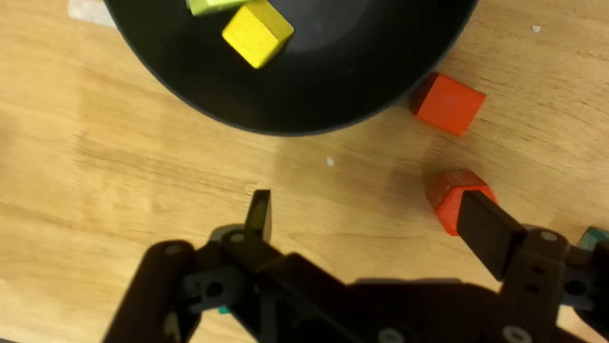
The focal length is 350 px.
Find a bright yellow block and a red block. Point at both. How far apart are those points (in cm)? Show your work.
Bright yellow block: at (257, 32), depth ≈ 19.7 cm
Red block: at (455, 181), depth ≈ 22.0 cm
Difference across the image ≈ 14.8 cm
Depth difference = 22.0 - 19.7 = 2.3 cm
Straight-line distance = sqrt(difference across the image^2 + depth difference^2) = sqrt(14.8^2 + 2.3^2) = 15.0 cm
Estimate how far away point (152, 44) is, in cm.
17.2
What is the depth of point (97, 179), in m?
0.262
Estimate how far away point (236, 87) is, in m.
0.200
